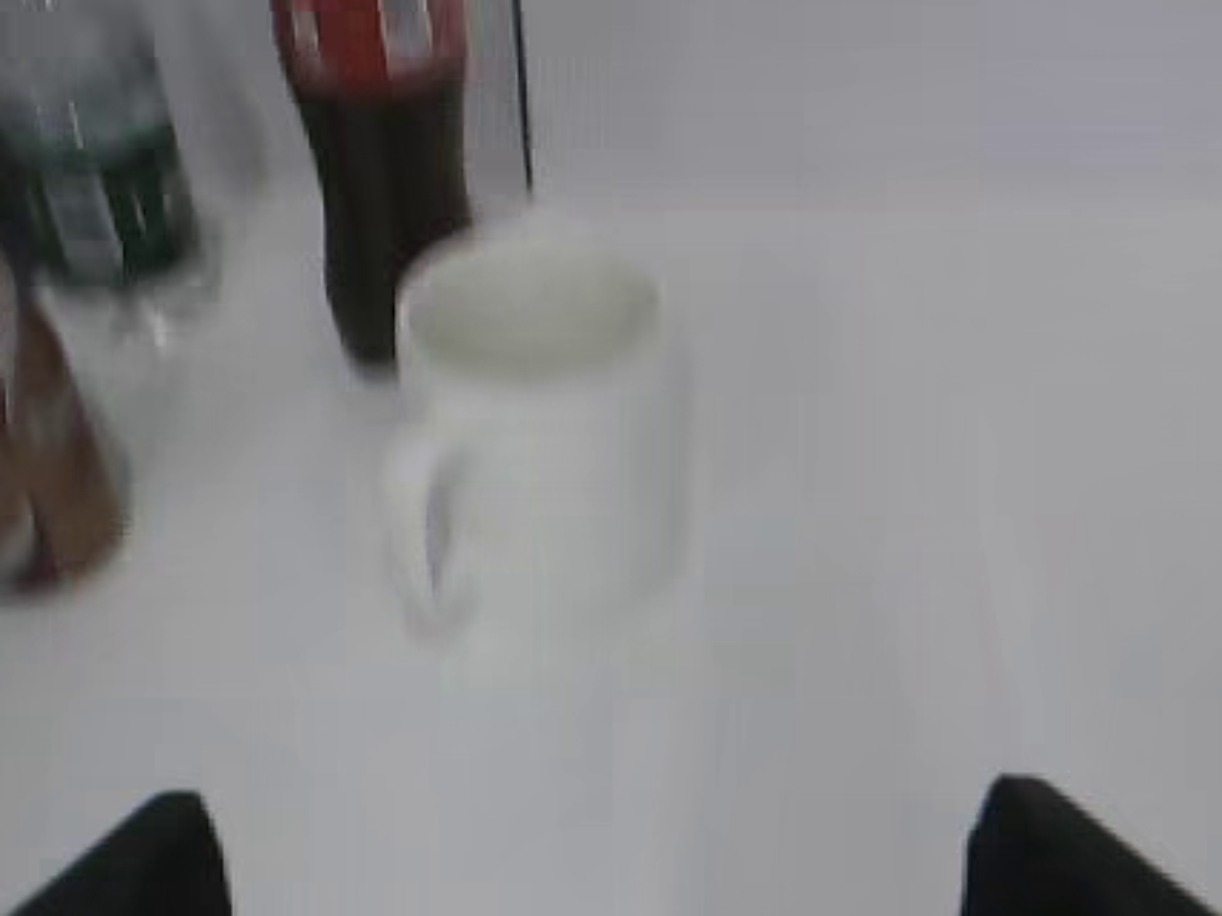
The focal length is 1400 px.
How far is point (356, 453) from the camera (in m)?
0.497
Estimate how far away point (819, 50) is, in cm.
56.0
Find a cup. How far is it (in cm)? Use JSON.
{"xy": [539, 468], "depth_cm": 38.8}
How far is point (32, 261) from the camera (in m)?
0.529
